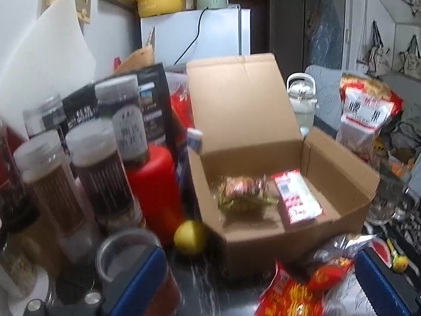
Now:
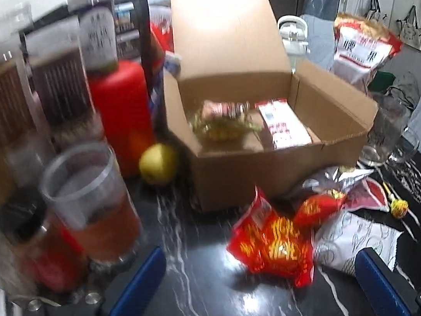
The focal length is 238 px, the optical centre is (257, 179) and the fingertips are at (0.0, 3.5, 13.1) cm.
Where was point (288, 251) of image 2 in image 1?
[303, 311]
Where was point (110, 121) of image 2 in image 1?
[147, 203]
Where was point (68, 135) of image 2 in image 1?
[114, 221]
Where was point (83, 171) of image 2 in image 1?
[128, 249]
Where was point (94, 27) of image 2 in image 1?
[126, 124]
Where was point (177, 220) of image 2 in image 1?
[210, 286]
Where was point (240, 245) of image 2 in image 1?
[265, 310]
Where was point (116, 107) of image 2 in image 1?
[151, 191]
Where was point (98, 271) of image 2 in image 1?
out of view
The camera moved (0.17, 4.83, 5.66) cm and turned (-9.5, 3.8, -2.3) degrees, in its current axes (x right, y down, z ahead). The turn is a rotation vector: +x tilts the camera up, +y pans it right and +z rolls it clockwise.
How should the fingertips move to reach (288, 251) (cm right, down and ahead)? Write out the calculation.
Match in image 1: (303, 311)
Lens distortion: too large to triangulate
Estimated depth ~ 21.9 cm
Right of the camera ~ 2.9 cm
Down from the camera ~ 6.9 cm
Offset = (right, down, depth) - fingertips = (2.9, 6.9, 21.9) - (0.0, 3.5, 13.1) = (2.9, 3.4, 8.8) cm
Between the fingers? no
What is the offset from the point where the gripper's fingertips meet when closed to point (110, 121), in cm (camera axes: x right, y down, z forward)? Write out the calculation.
Match in image 1: (147, 203)
Lens distortion: too large to triangulate
Estimated depth ~ 24.5 cm
Right of the camera ~ -18.0 cm
Down from the camera ~ -7.0 cm
Offset = (right, down, depth) - fingertips = (-18.0, -7.0, 24.5) - (0.0, 3.5, 13.1) = (-18.0, -10.5, 11.4) cm
Between the fingers? no
